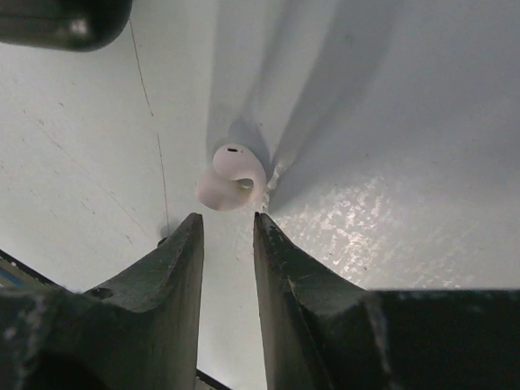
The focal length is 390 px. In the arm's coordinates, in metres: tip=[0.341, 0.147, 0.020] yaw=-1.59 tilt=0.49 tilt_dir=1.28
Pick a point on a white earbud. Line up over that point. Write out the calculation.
White earbud: at (225, 192)
Where the gripper would land: (239, 203)
Offset right in the image ≈ -0.001 m
Offset up in the image ≈ 0.015 m
Image right, in the arm's axes = (cos(yaw), sin(yaw)) = (cos(-1.59), sin(-1.59)) = (-0.019, -1.000)
Image up, in the arm's axes = (-sin(yaw), cos(yaw)) = (1.000, -0.019)
Move = offset right * image right + offset up * image up = -0.001 * (-0.019, -1.000) + 0.015 * (1.000, -0.019) = (0.015, 0.001) m
Goal = tip + move = (0.341, 0.147) + (0.015, 0.001) = (0.356, 0.148) m
Distance to move = sqrt(0.015^2 + 0.001^2) = 0.015 m
Already lined up (within 0.02 m)? 0.015 < 0.02, so yes
